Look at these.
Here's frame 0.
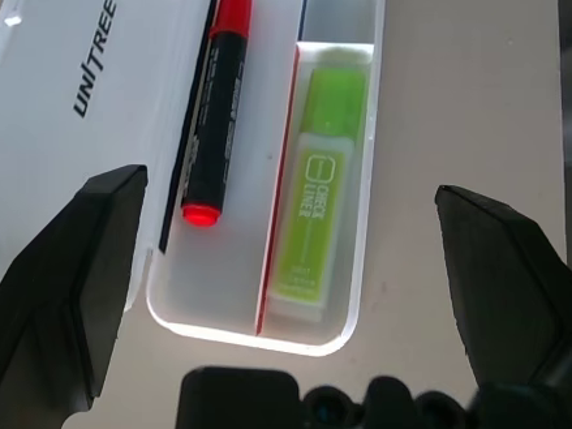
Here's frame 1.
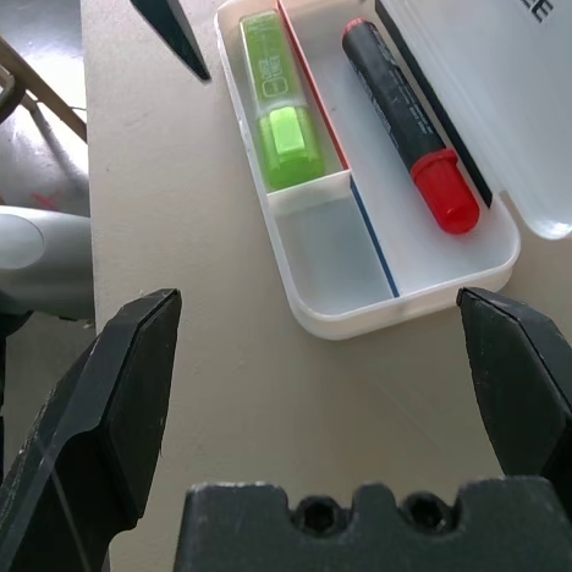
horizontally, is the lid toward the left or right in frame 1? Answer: right
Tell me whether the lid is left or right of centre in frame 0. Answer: left
